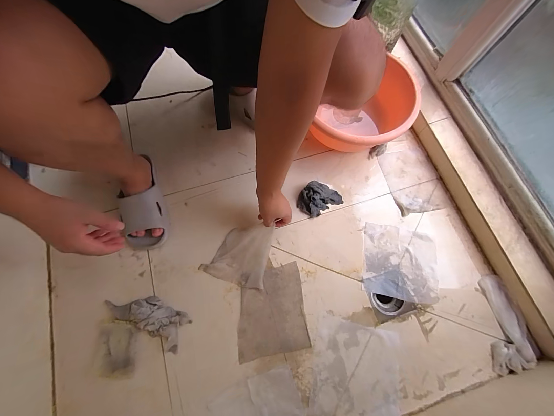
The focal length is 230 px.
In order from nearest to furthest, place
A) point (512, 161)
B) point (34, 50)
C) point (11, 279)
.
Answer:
1. point (34, 50)
2. point (11, 279)
3. point (512, 161)

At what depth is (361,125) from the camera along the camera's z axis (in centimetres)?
95.7

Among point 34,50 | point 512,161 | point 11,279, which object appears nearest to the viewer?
point 34,50

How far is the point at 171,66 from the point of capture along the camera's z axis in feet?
2.437

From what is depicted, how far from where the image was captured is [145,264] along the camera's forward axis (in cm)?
56.1

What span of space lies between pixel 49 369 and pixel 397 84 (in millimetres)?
1059

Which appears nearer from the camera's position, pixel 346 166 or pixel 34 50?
pixel 34 50

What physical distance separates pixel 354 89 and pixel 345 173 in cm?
32.6

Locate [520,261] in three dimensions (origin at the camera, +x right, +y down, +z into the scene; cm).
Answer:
(54.5, 12.0, 52.2)

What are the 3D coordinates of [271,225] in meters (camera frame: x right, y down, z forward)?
(-0.013, 0.040, 0.538)

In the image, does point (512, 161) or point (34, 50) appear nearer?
point (34, 50)

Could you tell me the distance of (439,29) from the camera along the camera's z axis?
0.631 m

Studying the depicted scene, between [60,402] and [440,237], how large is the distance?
3.045ft

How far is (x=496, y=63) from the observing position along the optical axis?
0.573 meters

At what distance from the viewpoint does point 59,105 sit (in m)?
0.256

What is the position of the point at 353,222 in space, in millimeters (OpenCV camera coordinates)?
(199, 37, 606)

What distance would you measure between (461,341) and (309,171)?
53.3 centimetres

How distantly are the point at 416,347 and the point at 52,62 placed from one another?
2.481ft

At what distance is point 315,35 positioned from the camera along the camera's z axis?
9.60 inches

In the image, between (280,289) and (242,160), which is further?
(242,160)

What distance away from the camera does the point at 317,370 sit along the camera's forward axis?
50.3cm

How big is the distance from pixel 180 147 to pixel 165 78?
0.922ft

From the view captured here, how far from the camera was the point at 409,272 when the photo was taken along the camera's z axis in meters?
0.573
